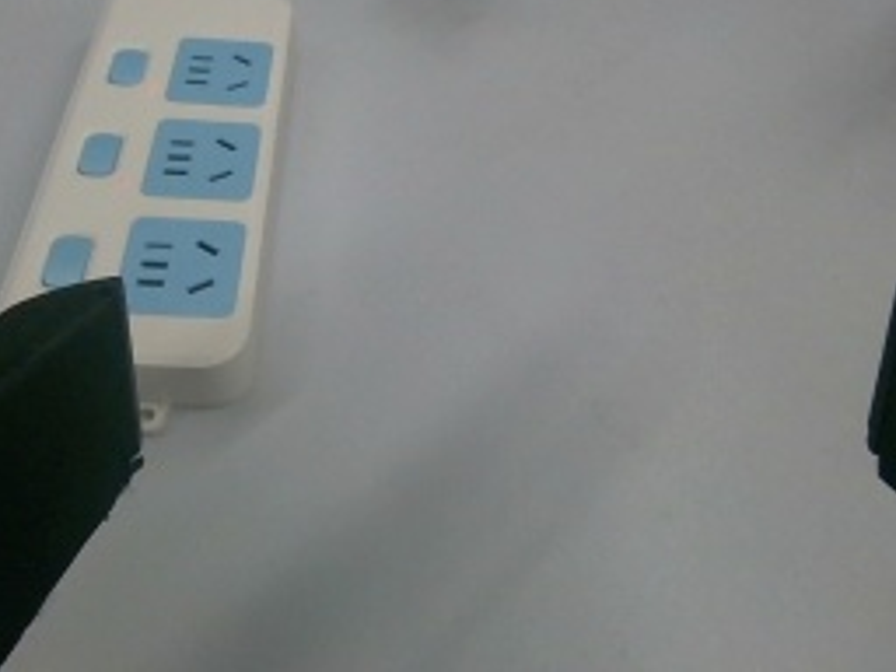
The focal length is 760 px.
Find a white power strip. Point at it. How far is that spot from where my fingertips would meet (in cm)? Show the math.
Where the fingertips would meet: pixel (499, 302), depth ≈ 11.4 cm
White power strip: pixel (148, 215), depth ≈ 23.2 cm
Forward = object depth - fingertip depth = 23.2 - 11.4 = 11.8 cm
Right of the fingertips ≈ -9.7 cm
Down from the fingertips ≈ -1.9 cm
Distance = sqrt(forward^2 + right^2 + down^2) = sqrt(11.8^2 + (-9.7)^2 + (-1.9)^2) = 15.4 cm
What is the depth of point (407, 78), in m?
0.324
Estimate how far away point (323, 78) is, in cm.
31.8
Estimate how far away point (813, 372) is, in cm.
26.5
